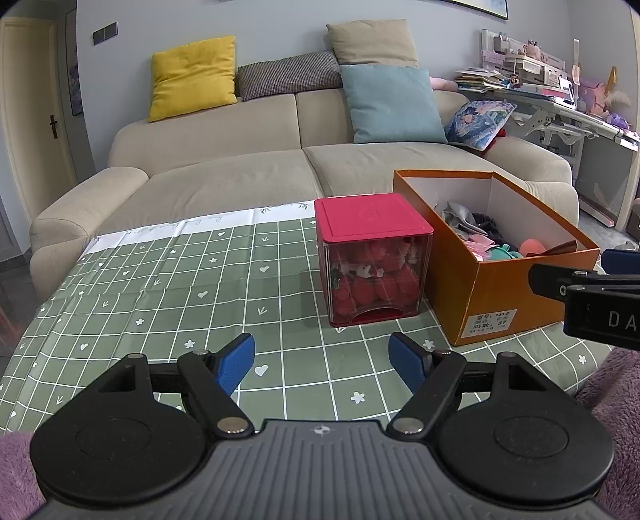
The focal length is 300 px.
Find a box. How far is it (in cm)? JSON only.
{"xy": [374, 243], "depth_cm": 28.9}
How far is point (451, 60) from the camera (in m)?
1.261
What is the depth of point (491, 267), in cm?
24.0
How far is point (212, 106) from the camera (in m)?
1.117
